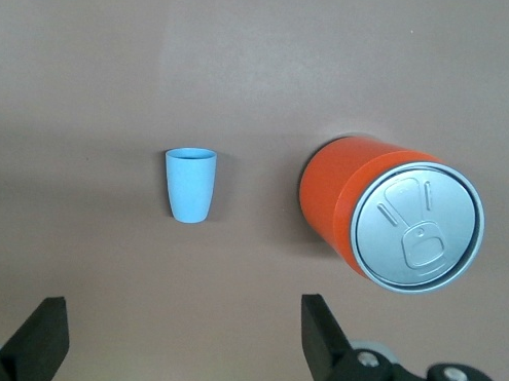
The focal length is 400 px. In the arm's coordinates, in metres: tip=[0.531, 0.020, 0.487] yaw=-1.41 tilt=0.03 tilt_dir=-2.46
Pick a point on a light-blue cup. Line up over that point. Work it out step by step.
Light-blue cup: at (189, 165)
Going straight down, the gripper lands at: (196, 149)
Offset right in the image ≈ -0.010 m
Offset up in the image ≈ -0.016 m
Image right, in the arm's axes = (cos(yaw), sin(yaw)) = (cos(-1.41), sin(-1.41)) = (0.160, -0.987)
Image up, in the arm's axes = (-sin(yaw), cos(yaw)) = (0.987, 0.160)
Move = offset right × image right + offset up × image up = -0.010 × (0.160, -0.987) + (-0.016) × (0.987, 0.160) = (-0.017, 0.007) m
Goal = tip + move = (0.531, 0.020) + (-0.017, 0.007) = (0.514, 0.027) m
Length of the move = √((-0.017)² + 0.007²) = 0.018 m
Already lined up (within 0.02 m)? 0.018 < 0.02, so yes
